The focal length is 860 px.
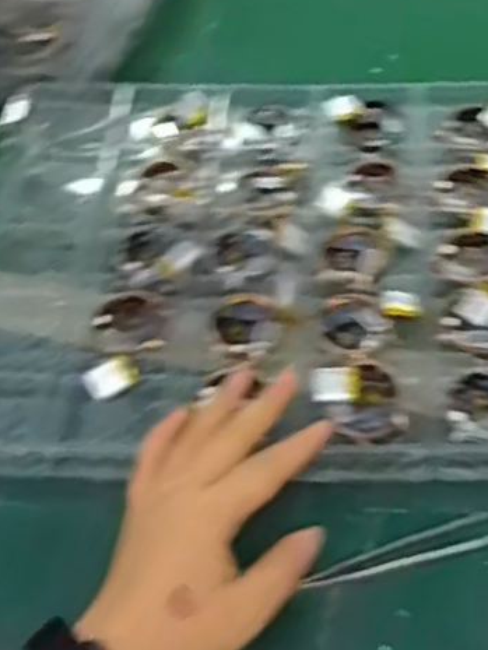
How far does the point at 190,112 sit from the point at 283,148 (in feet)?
0.24

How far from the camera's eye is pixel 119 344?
0.52 metres

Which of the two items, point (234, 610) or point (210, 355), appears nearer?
point (234, 610)

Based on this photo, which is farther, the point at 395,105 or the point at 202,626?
the point at 395,105

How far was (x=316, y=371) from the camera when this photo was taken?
0.47m

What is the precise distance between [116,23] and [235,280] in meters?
0.27

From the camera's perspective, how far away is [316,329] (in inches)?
19.87

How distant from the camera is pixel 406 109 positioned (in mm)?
603

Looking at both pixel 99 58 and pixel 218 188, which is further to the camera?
pixel 99 58

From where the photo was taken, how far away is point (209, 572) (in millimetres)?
389

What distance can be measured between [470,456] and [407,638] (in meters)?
0.10

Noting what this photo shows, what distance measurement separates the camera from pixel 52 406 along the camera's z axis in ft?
1.65

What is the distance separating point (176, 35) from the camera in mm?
791

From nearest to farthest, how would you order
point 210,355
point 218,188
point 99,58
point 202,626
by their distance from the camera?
point 202,626
point 210,355
point 218,188
point 99,58

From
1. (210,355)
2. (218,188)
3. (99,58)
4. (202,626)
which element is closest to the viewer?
(202,626)

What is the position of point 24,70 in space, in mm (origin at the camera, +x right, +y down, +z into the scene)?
(-171, -200, 687)

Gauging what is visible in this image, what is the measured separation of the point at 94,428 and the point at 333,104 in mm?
284

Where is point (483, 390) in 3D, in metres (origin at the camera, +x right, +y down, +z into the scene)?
(0.130, 0.035, 0.460)

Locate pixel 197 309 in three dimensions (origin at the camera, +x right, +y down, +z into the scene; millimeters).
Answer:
(-28, -10, 532)

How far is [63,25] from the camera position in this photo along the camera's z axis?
0.64 metres

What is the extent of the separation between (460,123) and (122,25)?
284 millimetres

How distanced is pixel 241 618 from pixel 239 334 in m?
0.18

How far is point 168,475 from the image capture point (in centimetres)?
43.6
